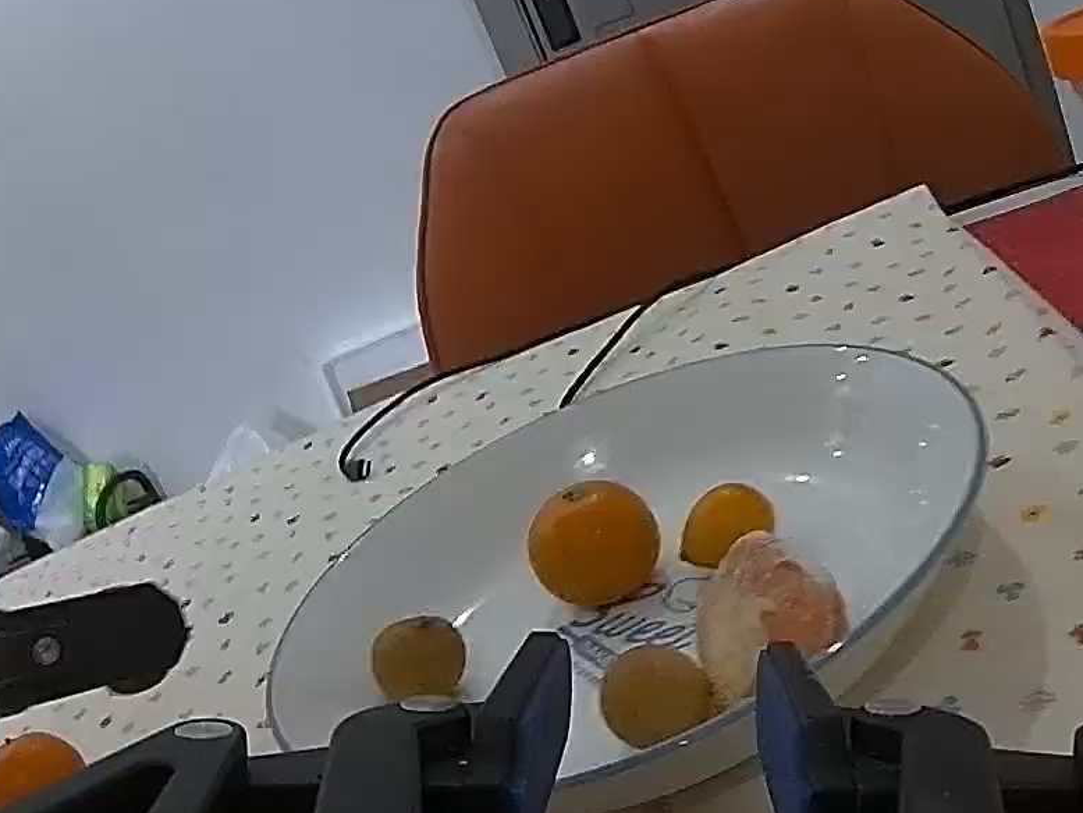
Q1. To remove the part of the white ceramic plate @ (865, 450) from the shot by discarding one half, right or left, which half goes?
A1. right

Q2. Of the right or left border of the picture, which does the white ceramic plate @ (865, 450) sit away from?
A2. left

